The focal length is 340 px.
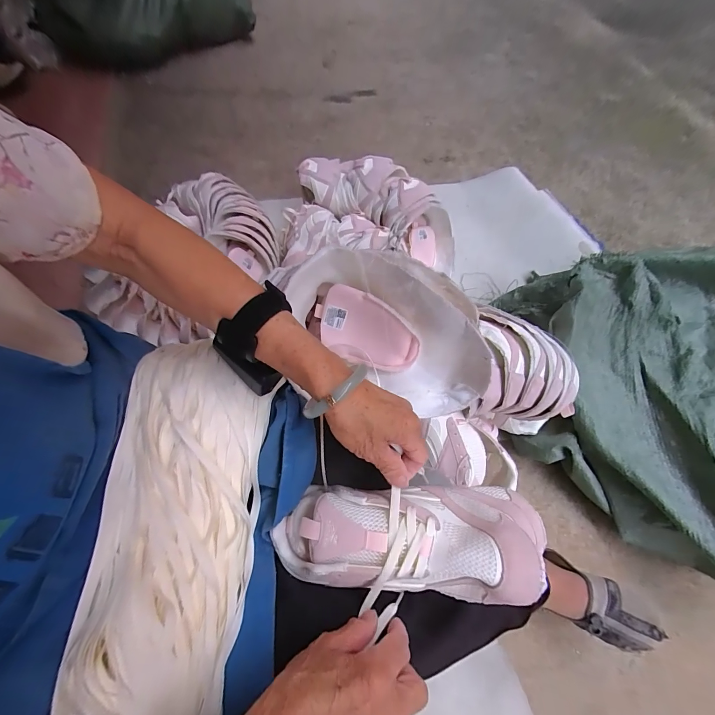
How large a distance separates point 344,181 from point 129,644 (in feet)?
2.80

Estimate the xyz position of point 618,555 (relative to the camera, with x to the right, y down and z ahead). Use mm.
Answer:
(491, 372, 642)

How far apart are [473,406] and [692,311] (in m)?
0.50

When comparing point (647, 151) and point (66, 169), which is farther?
point (647, 151)

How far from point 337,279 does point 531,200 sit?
0.88 m

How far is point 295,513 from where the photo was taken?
0.35 metres

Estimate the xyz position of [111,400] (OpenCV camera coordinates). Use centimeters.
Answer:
(-22.6, 4.0, 31.2)

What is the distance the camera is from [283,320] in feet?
0.90

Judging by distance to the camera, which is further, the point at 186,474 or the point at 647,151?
the point at 647,151

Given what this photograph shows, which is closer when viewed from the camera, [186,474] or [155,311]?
[186,474]

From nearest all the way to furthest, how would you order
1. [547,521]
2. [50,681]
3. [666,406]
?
[50,681] < [666,406] < [547,521]

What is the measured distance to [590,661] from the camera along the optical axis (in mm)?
570

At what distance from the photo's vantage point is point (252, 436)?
330mm

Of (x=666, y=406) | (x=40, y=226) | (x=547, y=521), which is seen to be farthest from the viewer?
(x=547, y=521)

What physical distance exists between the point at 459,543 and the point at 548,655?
0.50m

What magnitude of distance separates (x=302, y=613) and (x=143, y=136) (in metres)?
1.66

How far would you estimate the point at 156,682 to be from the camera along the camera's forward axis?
0.24 meters

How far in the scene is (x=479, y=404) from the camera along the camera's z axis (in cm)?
52.4

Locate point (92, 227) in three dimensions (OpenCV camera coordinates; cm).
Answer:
(-17.9, -8.7, 23.0)

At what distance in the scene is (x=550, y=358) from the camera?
1.638 feet

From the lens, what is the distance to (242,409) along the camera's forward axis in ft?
1.09

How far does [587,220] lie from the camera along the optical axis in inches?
41.22

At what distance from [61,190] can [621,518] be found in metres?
0.86
